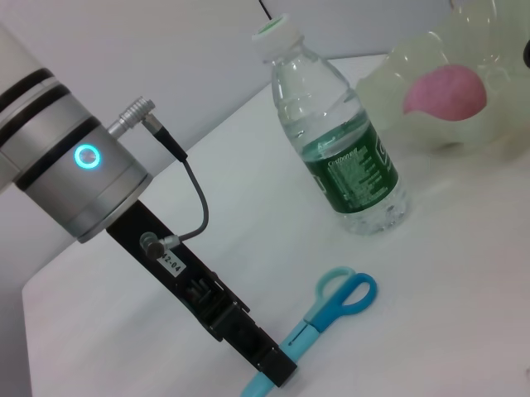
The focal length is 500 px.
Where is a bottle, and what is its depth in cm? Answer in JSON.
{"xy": [348, 158], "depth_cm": 36.4}
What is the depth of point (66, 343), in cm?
55.4
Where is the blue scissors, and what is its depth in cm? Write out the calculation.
Position in the image: (331, 307)
Opposite edges: (289, 334), (366, 275)
Size in the image = √((366 − 289)² + (334 − 275)²) = 97 px
Real size ≈ 7.1 cm
Depth = focal length × real size / size in the image = 500 × 7.1 / 97 = 36.6 cm
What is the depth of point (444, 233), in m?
0.363
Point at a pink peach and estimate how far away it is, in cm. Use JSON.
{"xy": [443, 89], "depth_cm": 41.8}
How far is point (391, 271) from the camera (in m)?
0.361
